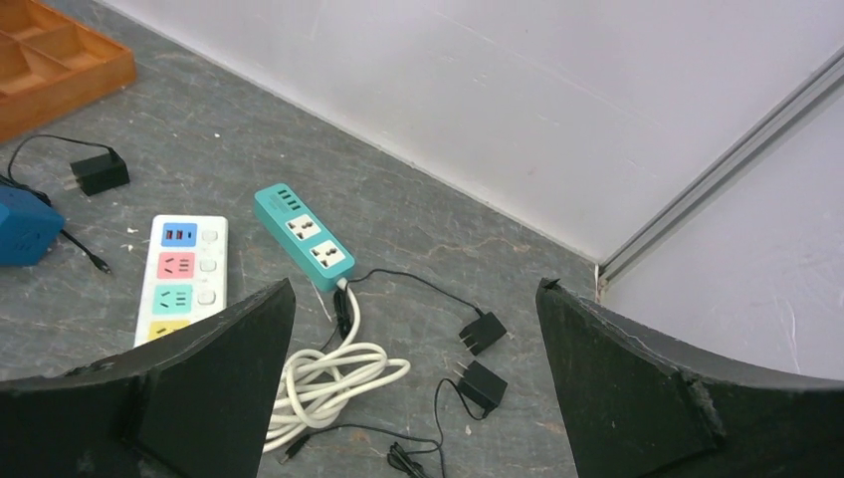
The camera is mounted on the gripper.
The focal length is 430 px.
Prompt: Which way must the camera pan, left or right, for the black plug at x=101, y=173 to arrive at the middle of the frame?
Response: left

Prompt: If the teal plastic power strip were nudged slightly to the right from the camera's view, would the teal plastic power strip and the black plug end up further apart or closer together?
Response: further apart

